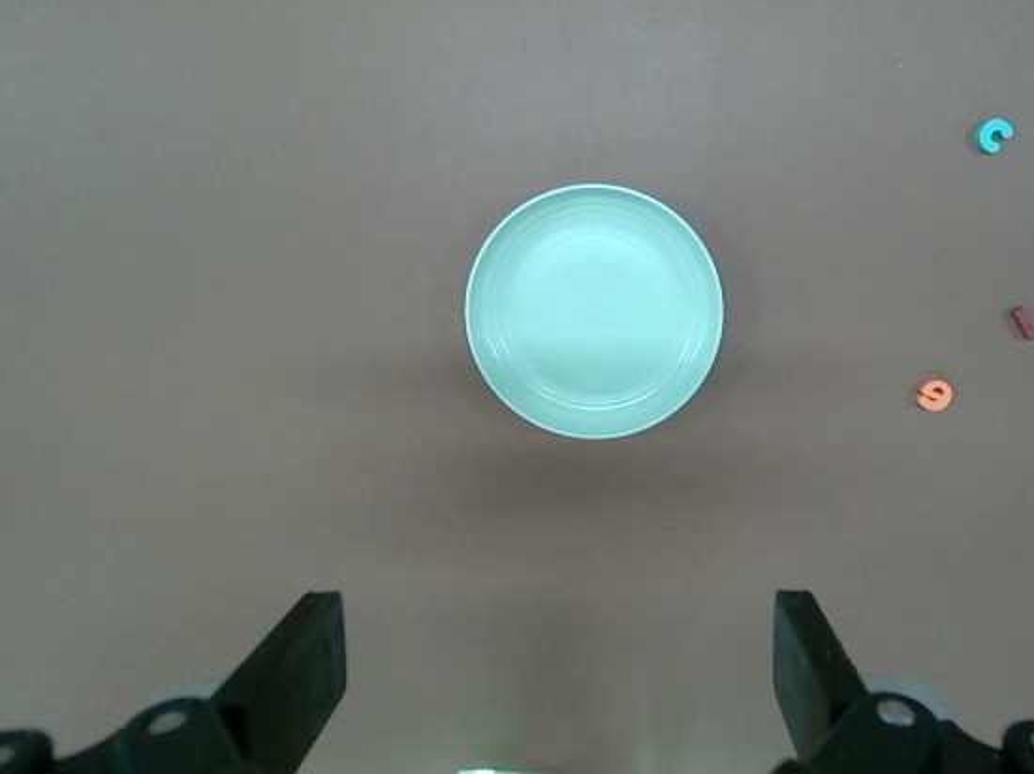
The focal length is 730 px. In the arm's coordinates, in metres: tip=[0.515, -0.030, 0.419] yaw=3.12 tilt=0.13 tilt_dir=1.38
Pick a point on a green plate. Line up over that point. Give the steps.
Green plate: at (595, 294)
Where the gripper would land: (605, 296)
Offset right in the image ≈ -0.008 m
Offset up in the image ≈ 0.002 m
Image right, in the arm's axes = (cos(yaw), sin(yaw)) = (cos(3.12), sin(3.12)) = (-1.000, 0.022)
Image up, in the arm's axes = (-sin(yaw), cos(yaw)) = (-0.022, -1.000)
Move = offset right × image right + offset up × image up = -0.008 × (-1.000, 0.022) + 0.002 × (-0.022, -1.000) = (0.008, -0.002) m
Target = tip + move = (0.515, -0.030) + (0.008, -0.002) = (0.523, -0.032) m
Distance to move = √(0.008² + (-0.002)²) = 0.008 m
Lined up to begin with (within 0.02 m)? 0.008 < 0.02, so yes
